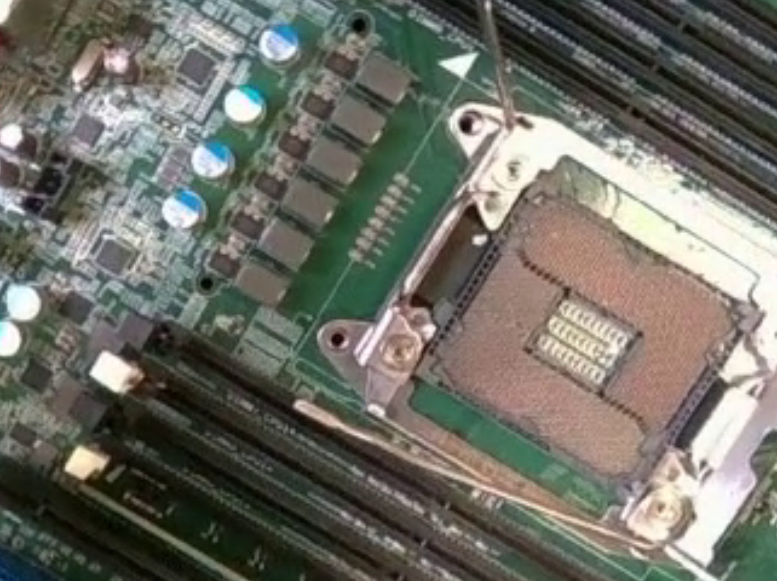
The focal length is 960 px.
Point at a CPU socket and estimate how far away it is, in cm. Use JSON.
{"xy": [589, 330], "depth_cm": 21.5}
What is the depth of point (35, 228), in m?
0.219
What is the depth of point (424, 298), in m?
0.216
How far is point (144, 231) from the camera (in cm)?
21.8
